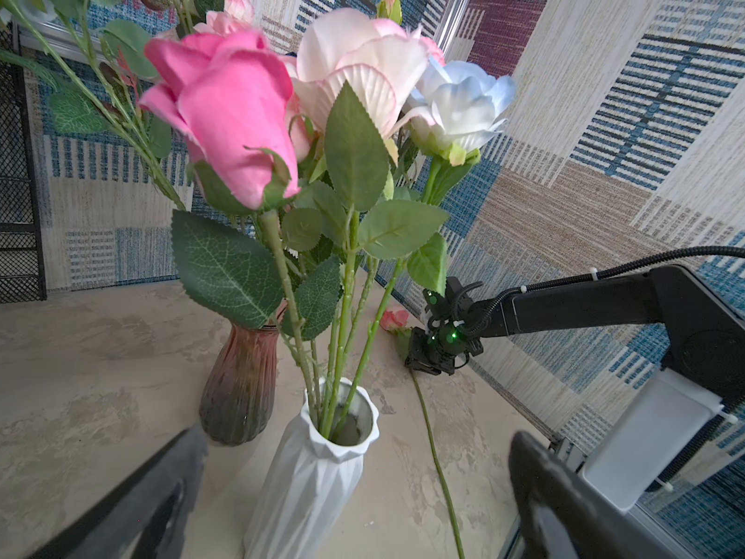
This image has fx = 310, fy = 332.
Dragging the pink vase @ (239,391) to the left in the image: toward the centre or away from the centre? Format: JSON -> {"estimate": "away from the centre"}
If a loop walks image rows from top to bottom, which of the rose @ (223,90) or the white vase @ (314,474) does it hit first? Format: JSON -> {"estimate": "the rose"}
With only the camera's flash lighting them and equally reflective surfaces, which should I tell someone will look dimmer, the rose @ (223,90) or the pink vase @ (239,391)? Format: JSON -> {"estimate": "the pink vase"}
